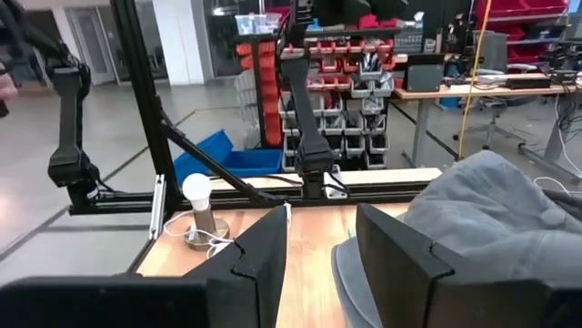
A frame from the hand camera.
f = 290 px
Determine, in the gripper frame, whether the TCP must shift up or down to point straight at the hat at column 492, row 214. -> Go down.
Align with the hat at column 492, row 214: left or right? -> Should be right.
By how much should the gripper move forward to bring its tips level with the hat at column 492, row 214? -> 0.138 meters or so.
